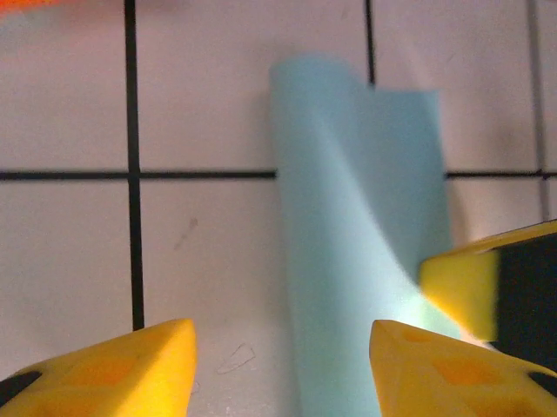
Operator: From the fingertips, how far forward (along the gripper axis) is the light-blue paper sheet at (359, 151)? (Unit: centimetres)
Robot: 7.7 centimeters
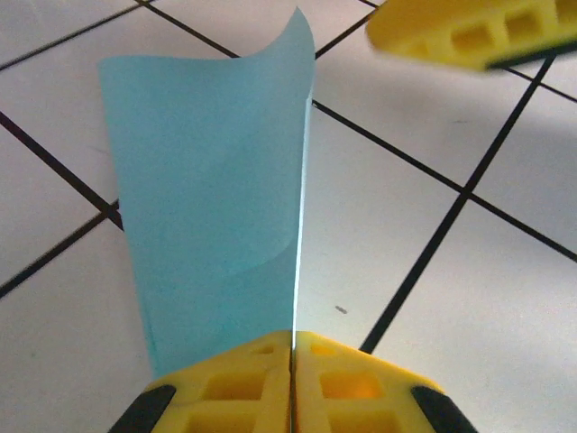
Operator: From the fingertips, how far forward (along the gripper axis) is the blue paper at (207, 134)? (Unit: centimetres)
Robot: 8.3 centimeters
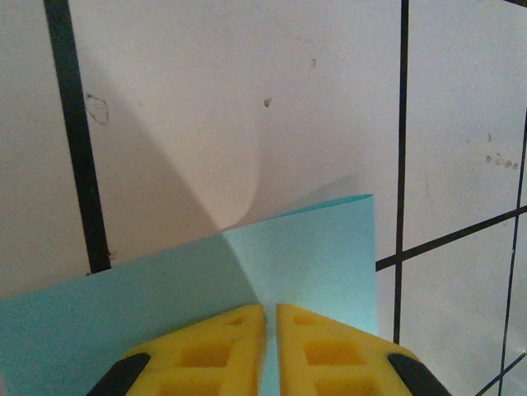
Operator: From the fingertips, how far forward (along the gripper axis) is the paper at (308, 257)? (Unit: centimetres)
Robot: 1.1 centimeters
